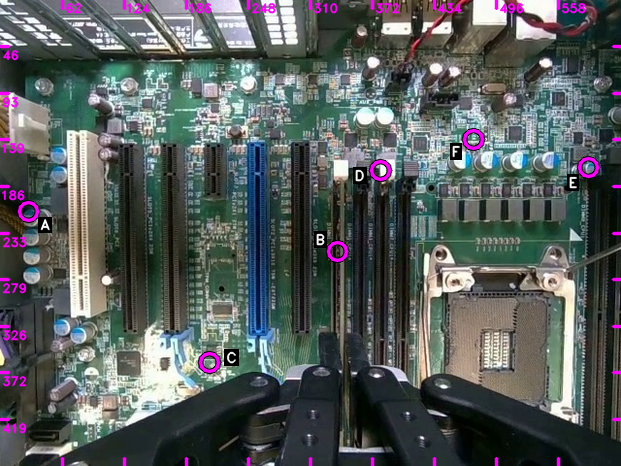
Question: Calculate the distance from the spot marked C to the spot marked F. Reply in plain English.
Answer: Roughly 16.9 centimetres in a straight line.

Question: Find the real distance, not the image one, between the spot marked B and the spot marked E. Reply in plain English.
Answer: My estimate is 12.4 centimetres.

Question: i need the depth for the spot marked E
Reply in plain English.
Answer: I'd say 17.6 centimetres.

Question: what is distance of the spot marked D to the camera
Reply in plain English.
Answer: Looks like 16.7 centimetres.

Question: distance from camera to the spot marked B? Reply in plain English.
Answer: It's roughly 18.5 centimetres from the lens.

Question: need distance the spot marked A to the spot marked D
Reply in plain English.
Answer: ~16.4 centimetres

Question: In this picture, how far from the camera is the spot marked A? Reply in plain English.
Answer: I'd estimate 17.7 centimetres.

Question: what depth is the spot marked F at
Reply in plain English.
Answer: Estimated at 18.3 centimetres.

